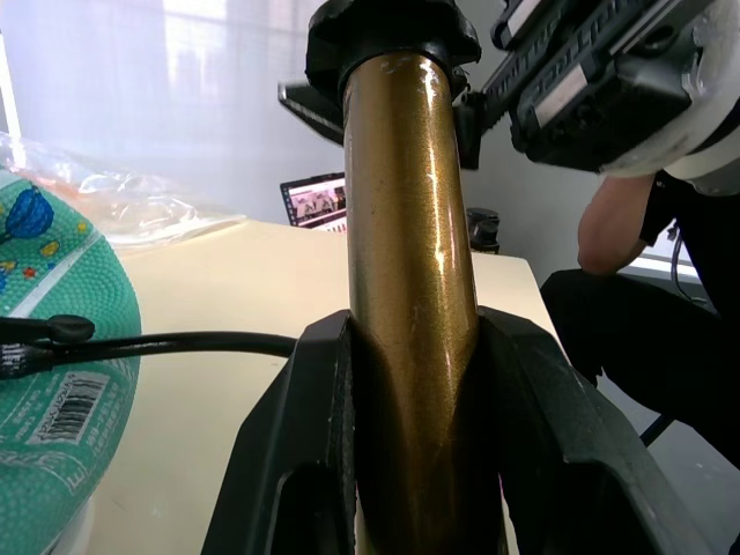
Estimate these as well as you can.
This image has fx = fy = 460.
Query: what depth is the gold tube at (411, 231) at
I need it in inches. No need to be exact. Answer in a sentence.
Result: The distance from the camera to the gold tube at (411, 231) is 3 in.
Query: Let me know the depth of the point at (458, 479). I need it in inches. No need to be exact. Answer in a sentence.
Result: The point at (458, 479) appears at a camera distance of 3 in.
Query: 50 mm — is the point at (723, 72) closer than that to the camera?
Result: nope
